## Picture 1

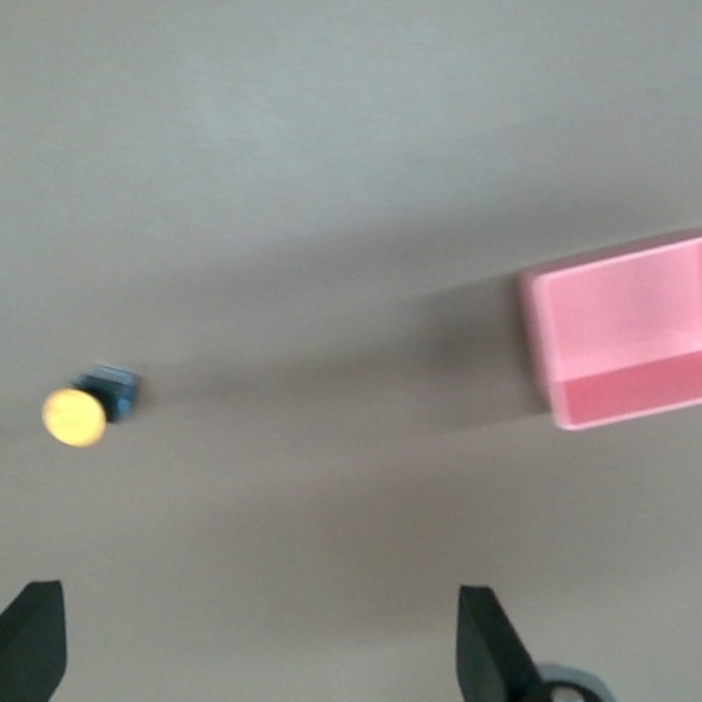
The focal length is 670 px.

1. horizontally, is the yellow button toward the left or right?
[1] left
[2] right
1
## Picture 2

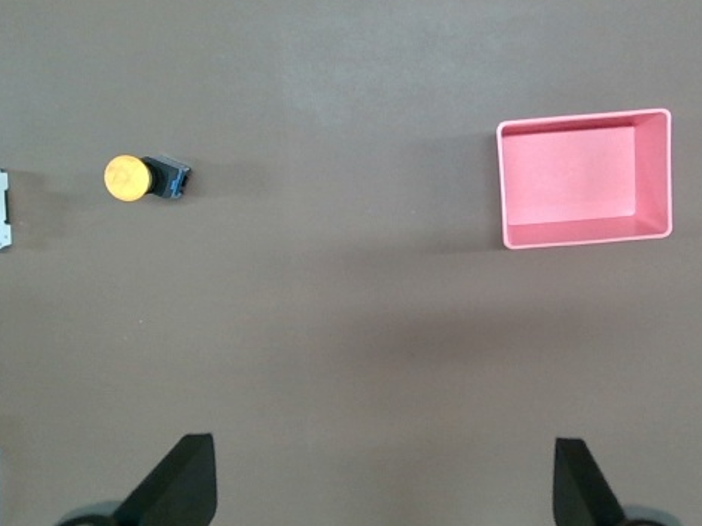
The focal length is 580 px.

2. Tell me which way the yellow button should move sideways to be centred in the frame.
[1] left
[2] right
2
